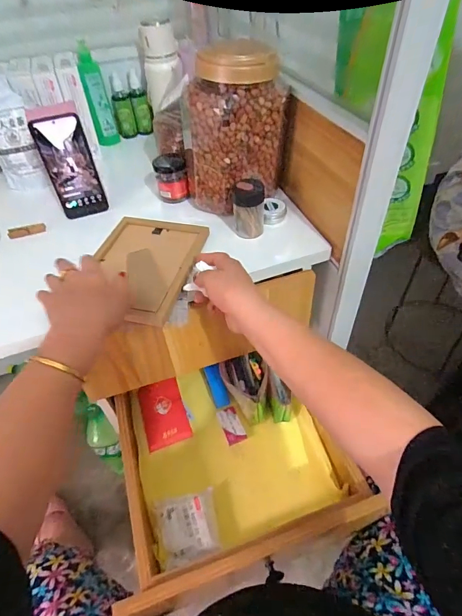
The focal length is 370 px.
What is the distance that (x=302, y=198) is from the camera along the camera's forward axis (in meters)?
0.639

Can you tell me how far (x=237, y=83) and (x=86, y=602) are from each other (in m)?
0.777

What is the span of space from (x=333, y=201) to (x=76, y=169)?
17.05 inches

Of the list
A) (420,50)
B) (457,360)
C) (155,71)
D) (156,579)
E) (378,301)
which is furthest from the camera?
(378,301)

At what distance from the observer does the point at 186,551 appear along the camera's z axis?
21.78 inches

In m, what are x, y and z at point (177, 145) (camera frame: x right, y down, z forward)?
(-0.101, -0.307, 0.696)

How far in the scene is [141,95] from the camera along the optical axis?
855 mm

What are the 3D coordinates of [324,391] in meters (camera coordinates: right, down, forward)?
(0.089, 0.080, 0.349)

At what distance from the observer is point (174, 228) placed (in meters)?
0.610

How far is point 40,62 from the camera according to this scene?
2.358 ft

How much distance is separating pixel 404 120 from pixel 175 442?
0.615 metres

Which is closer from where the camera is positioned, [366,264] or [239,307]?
[239,307]

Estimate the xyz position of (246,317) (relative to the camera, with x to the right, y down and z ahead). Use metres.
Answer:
(0.017, 0.010, 0.402)

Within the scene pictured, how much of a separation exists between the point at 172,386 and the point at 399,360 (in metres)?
1.025

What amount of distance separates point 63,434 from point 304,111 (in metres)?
0.536

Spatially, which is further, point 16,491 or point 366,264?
point 366,264

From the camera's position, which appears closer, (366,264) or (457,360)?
(366,264)

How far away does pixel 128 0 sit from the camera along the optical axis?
788 millimetres

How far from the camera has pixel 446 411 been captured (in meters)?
1.205

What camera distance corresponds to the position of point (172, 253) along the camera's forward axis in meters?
0.569

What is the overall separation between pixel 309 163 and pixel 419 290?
2.857 feet

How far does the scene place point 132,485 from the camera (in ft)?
1.838

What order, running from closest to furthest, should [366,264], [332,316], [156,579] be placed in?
[156,579]
[366,264]
[332,316]
